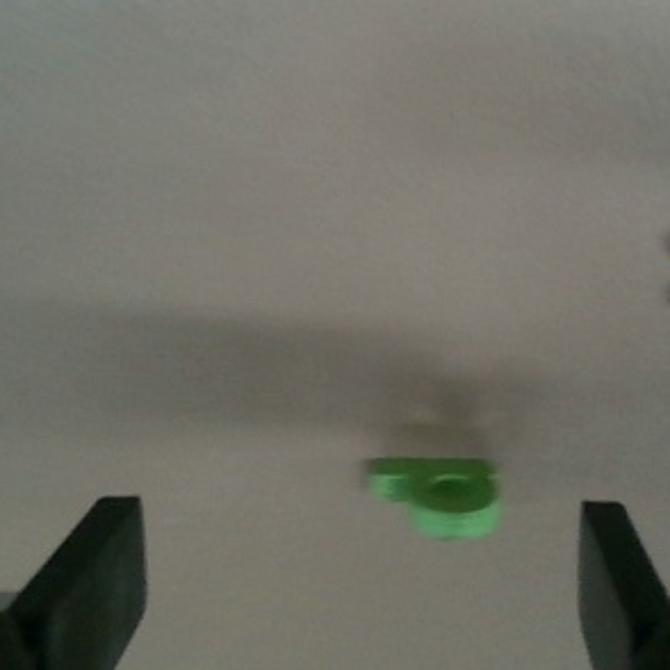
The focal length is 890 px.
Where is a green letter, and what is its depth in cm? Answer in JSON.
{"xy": [438, 493], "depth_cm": 22.4}
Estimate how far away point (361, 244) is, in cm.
22.2
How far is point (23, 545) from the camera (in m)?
0.243
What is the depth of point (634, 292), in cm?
22.5
